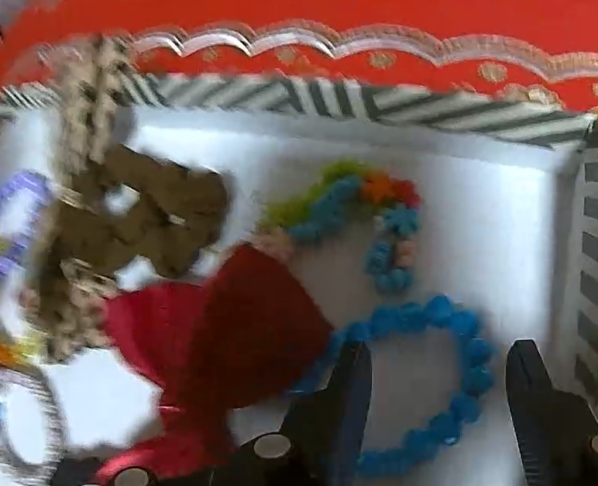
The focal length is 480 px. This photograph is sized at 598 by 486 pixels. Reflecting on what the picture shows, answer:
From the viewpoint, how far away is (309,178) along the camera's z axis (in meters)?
0.189

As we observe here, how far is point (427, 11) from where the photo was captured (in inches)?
8.51

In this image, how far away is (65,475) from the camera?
0.175 meters

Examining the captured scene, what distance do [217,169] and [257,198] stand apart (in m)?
0.027

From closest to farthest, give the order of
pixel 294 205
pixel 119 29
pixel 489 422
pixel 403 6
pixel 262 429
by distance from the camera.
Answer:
pixel 489 422 → pixel 262 429 → pixel 294 205 → pixel 403 6 → pixel 119 29

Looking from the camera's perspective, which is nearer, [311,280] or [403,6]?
[311,280]

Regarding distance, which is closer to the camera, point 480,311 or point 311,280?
point 480,311

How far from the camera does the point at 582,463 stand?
0.220 feet

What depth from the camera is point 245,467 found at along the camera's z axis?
79mm

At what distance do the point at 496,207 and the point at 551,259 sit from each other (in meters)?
0.027

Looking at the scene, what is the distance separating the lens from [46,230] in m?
0.189

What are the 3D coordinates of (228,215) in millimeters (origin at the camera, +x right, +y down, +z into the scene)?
(-29, -11, 195)

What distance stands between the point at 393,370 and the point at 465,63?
0.138 m

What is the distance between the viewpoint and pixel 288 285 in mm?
153

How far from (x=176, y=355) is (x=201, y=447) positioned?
0.031 meters

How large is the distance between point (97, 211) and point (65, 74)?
65 mm

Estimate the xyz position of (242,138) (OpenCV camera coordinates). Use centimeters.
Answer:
(-2.6, -4.5, 20.6)

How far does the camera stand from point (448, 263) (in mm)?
158

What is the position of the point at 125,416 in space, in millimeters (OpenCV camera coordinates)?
(-74, 68, 178)

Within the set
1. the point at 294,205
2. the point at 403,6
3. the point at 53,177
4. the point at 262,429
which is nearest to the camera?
the point at 262,429

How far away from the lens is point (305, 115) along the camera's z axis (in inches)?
7.07

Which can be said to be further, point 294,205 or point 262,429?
point 294,205

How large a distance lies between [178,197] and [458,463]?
0.136m
